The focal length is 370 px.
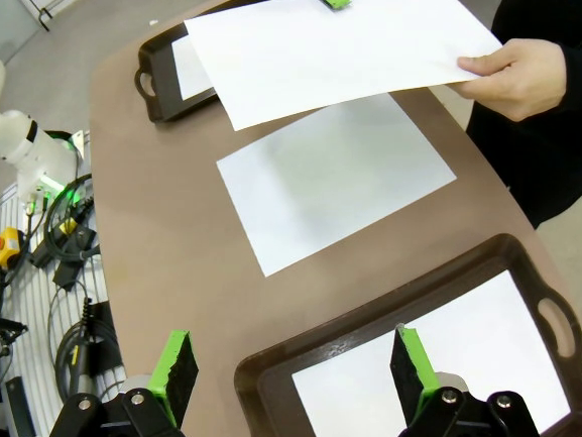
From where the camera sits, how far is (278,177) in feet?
1.72

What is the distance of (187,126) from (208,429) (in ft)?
1.58

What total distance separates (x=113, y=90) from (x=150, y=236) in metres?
0.40

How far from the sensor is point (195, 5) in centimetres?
230.7

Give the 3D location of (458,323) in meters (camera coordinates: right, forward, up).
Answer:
(0.200, 0.390, -0.124)

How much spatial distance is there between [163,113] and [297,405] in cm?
53.7

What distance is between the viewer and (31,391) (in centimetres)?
61.5

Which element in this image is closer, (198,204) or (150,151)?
(198,204)

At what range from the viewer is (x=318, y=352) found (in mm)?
411

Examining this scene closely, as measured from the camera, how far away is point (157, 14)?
2386 millimetres

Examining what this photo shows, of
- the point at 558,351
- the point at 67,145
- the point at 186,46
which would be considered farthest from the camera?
the point at 67,145

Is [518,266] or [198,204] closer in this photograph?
[518,266]

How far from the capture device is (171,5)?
239.3 centimetres

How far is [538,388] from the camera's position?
33.3 cm

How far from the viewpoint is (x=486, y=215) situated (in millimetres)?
440

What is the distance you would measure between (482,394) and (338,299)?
0.22 meters

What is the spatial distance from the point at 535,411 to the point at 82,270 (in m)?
0.84

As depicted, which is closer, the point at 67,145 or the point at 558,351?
the point at 558,351

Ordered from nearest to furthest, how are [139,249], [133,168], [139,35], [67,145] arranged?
[139,249], [133,168], [67,145], [139,35]

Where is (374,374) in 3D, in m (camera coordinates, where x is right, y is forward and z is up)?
(0.097, 0.388, -0.181)

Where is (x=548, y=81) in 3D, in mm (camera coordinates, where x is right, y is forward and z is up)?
(254, 277, 137)

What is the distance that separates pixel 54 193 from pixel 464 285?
2.880ft

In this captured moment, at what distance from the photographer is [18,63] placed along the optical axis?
283.3 centimetres
